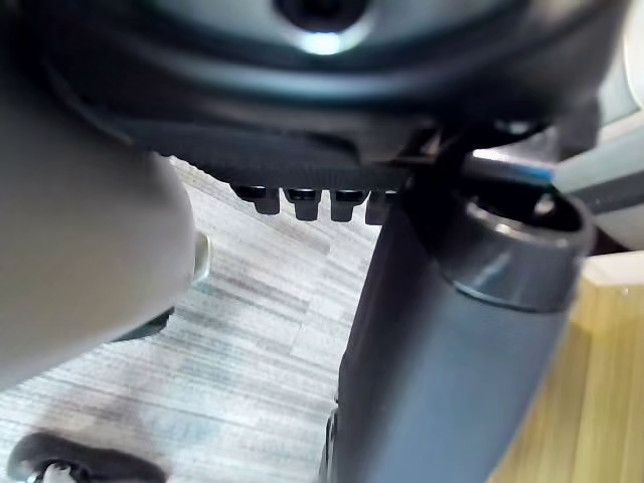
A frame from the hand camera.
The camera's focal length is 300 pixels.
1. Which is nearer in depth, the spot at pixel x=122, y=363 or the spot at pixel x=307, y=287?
It's the spot at pixel x=122, y=363.
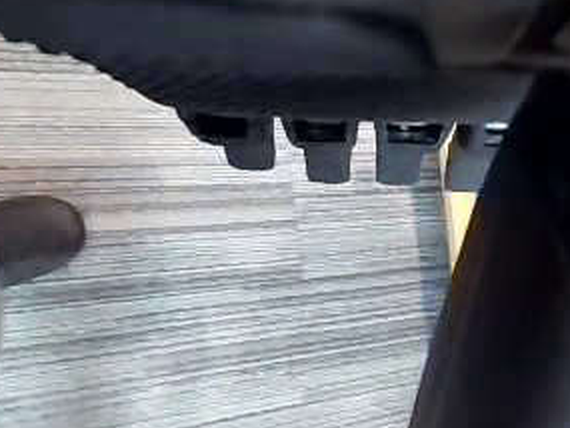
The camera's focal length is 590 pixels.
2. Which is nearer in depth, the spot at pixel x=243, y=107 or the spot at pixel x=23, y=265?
It's the spot at pixel x=243, y=107.
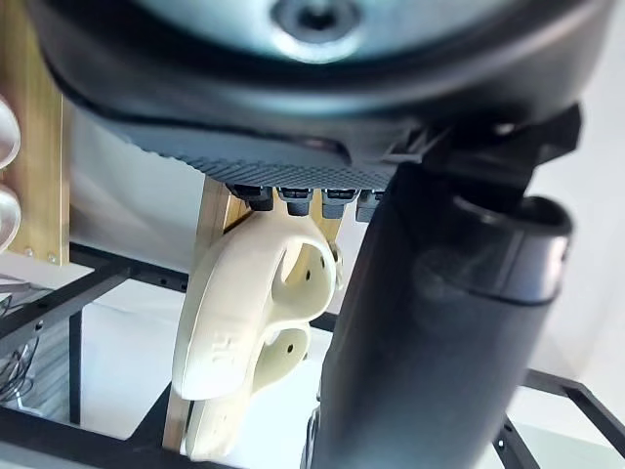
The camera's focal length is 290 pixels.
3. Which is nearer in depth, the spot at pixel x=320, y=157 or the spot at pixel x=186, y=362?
It's the spot at pixel x=320, y=157.
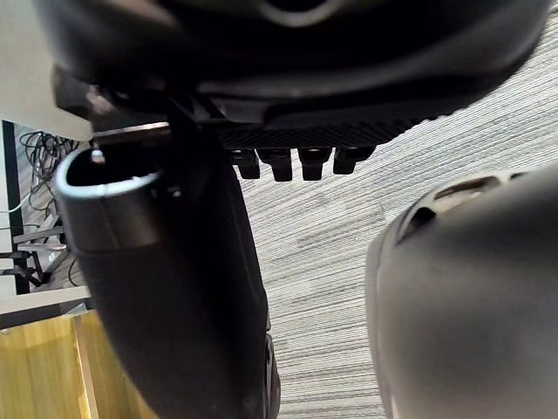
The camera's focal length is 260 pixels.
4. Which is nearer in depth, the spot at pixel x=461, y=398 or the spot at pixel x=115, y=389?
It's the spot at pixel x=461, y=398.
